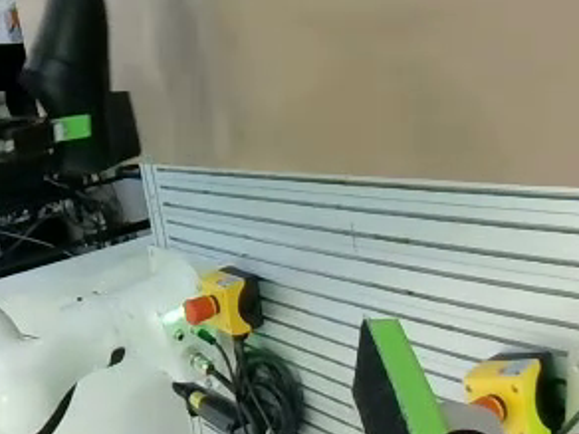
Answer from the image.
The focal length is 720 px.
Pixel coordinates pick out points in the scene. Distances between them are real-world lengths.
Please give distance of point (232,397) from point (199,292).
214 millimetres or so.
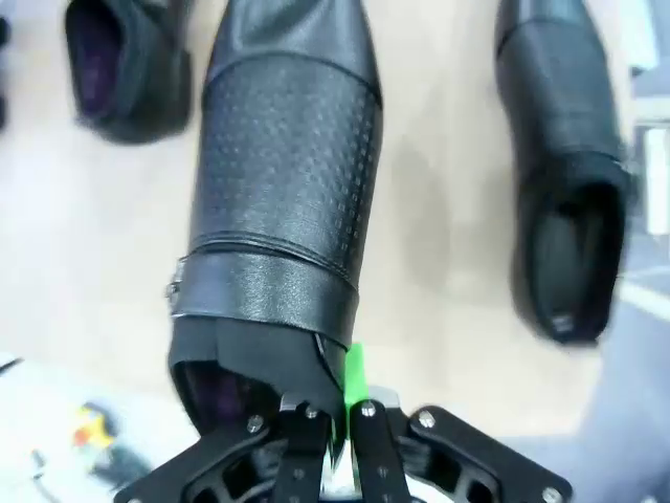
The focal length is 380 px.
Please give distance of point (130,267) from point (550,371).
424 millimetres or so.
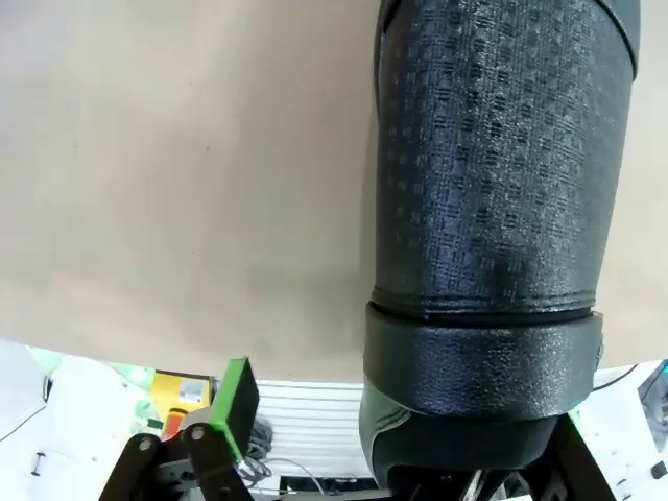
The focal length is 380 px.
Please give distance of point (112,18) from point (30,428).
529 millimetres or so.
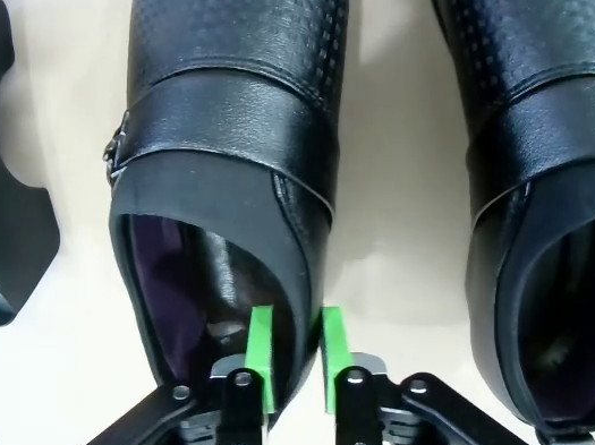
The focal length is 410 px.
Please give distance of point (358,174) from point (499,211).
90 millimetres or so.
